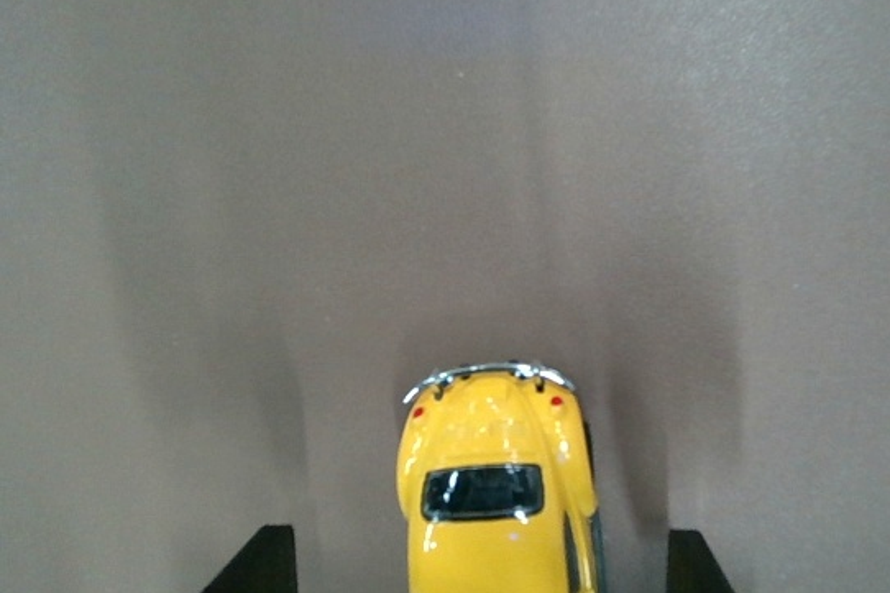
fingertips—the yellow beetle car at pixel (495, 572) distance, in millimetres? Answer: 37
